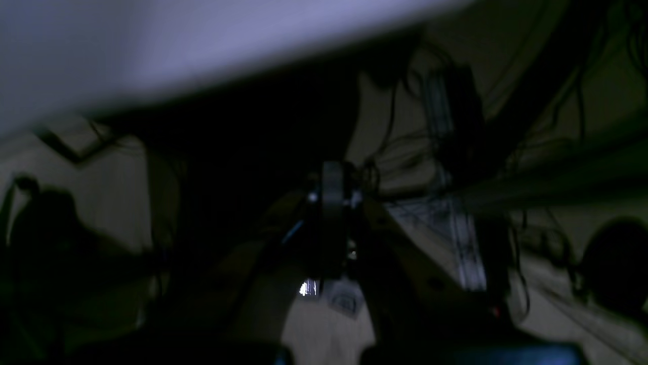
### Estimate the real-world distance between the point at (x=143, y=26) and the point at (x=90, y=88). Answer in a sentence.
Measured in 3D, the distance from the point at (x=143, y=26) to the point at (x=90, y=88) is 54 millimeters.

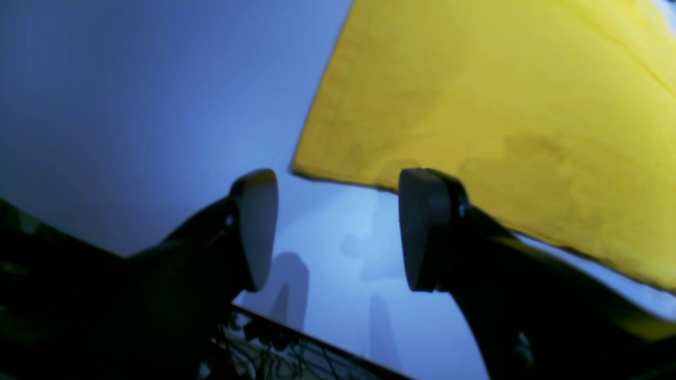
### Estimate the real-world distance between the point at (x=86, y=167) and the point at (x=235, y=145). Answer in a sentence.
Measured in 3D, the distance from the point at (x=86, y=167) to the point at (x=235, y=145) is 90 millimeters.

